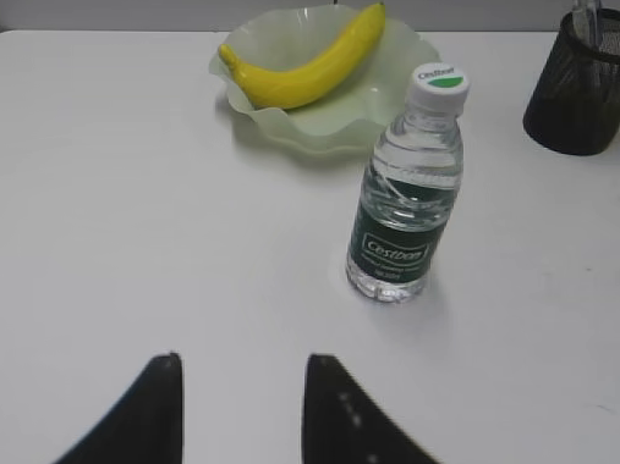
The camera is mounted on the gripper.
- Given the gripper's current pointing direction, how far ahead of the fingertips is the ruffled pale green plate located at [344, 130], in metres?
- 0.401 m
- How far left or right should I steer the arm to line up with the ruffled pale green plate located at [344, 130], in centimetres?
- 9.1 cm to the right
